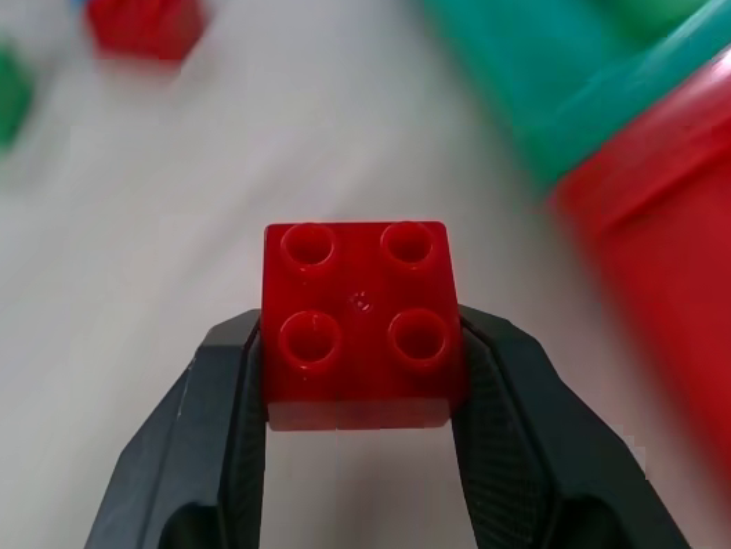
The spot at pixel (x=542, y=372) or the spot at pixel (x=209, y=75), farther from camera?

The spot at pixel (x=209, y=75)

So how far away from us is the small red studded brick near (x=362, y=320) in this picture, in centimeters?

8.5 centimetres

So how far is the small red studded brick near (x=362, y=320) from the spot at pixel (x=651, y=237), in centimeters?

6.4 centimetres

Estimate the camera's range to the spot at pixel (x=686, y=292). I need it in centimeters.

10.6 centimetres

Looking at this photo, what's the depth of the spot at pixel (x=456, y=309), in centimeters?

8.6 centimetres

Compared with the spot at pixel (x=651, y=237), is the spot at pixel (x=21, y=126) farther from the camera?

Yes

Looking at this photo, what's the depth of the spot at pixel (x=325, y=298), in centimeters?

8.6 centimetres

